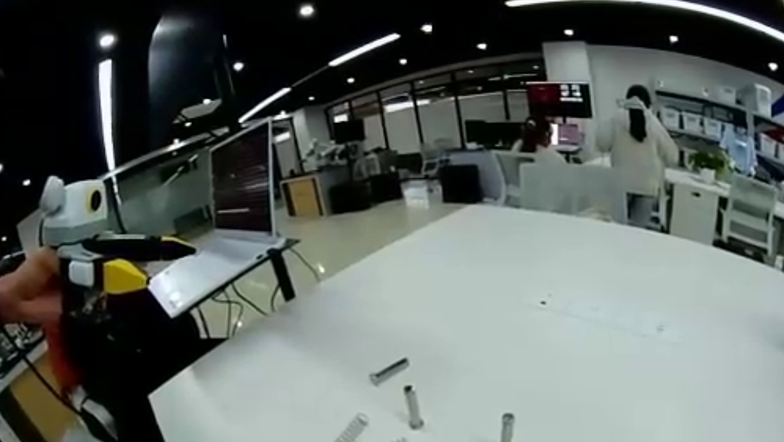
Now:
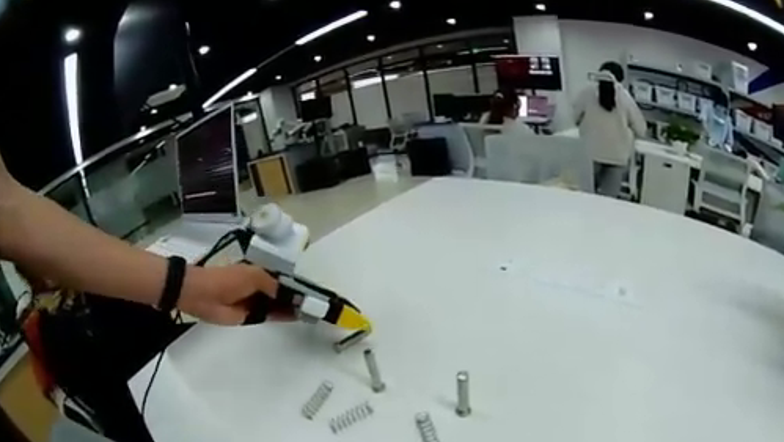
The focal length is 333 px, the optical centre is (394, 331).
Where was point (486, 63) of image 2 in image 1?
[517, 90]
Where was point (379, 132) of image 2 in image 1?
[411, 157]
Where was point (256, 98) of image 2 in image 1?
[290, 117]
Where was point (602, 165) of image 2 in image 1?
[633, 196]
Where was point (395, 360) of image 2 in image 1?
[432, 397]
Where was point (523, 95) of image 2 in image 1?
[555, 122]
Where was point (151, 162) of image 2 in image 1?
[184, 175]
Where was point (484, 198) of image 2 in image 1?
[520, 229]
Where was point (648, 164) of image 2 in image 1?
[677, 193]
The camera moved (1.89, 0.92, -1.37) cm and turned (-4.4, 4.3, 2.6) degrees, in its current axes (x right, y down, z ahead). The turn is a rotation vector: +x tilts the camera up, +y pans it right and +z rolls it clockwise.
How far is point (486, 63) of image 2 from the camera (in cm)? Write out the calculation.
Same point in image 1: (517, 90)
Lens distortion: too large to triangulate
Depth by eye ≈ 405.4 cm
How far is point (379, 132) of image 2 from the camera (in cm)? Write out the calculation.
Same point in image 1: (411, 157)
Lens distortion: too large to triangulate
Depth by eye ≈ 487.8 cm
